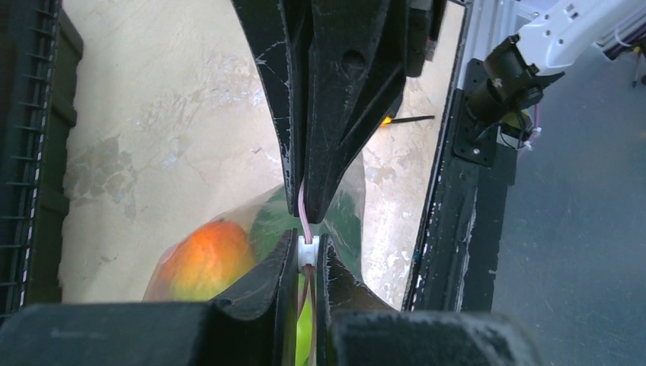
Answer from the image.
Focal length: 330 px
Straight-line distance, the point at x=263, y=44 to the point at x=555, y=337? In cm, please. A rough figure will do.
56 cm.
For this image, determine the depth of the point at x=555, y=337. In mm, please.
458 mm.
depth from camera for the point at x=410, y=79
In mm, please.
555 mm.
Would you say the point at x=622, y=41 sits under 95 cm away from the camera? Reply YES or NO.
YES.
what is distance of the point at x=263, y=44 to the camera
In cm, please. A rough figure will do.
11 cm.
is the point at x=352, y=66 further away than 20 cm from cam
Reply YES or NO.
NO.
